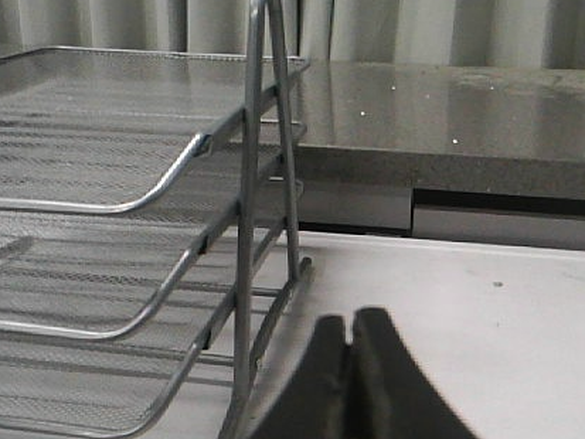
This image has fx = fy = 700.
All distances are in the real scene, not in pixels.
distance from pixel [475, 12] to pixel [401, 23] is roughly 0.14 metres
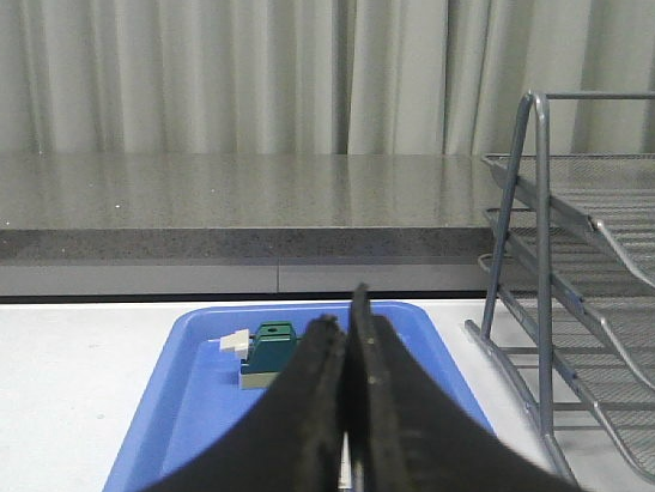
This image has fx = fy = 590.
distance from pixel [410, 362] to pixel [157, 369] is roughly 0.47 metres
